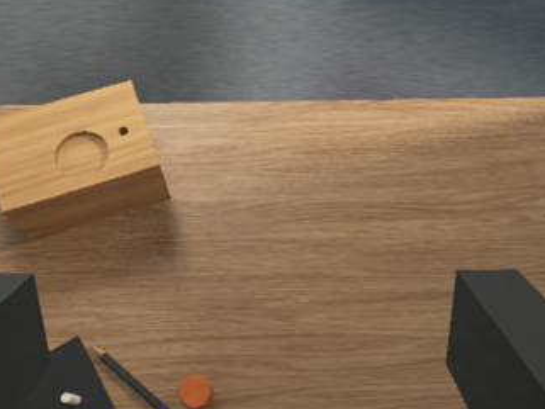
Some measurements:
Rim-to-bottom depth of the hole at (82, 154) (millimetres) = 6
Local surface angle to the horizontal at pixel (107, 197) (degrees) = 90
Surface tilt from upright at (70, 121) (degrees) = 90
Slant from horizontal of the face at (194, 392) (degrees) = 0
